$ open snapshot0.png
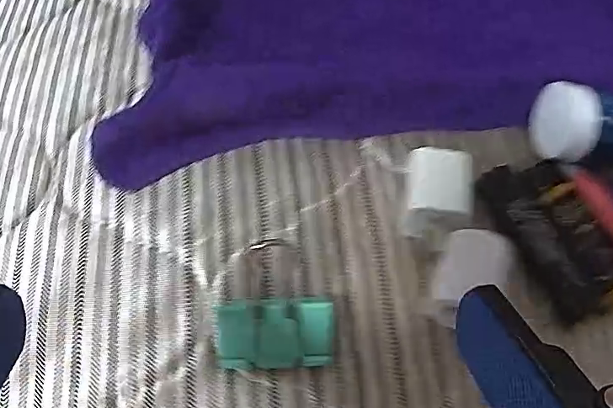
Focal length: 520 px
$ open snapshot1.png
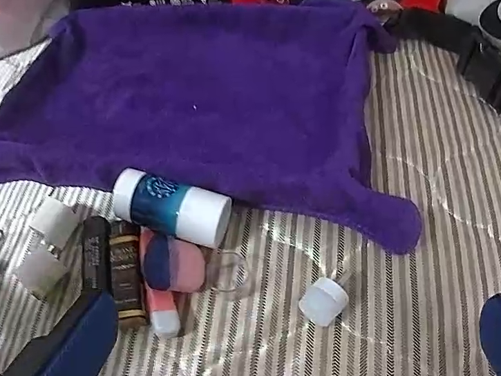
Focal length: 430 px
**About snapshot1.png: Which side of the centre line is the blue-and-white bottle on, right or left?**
Left.

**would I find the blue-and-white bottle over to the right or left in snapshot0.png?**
Right.

